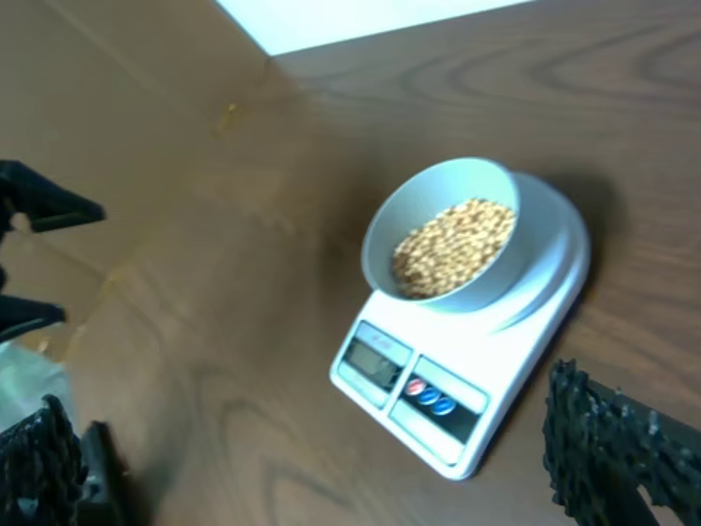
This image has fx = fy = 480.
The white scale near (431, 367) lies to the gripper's right.
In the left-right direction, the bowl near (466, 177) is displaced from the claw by 13 centimetres right.
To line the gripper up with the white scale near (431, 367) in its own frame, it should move 10 centimetres right and 15 centimetres down.
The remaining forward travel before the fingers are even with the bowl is 28 centimetres.
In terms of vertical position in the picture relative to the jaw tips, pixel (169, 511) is further down.
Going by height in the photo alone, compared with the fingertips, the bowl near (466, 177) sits higher.
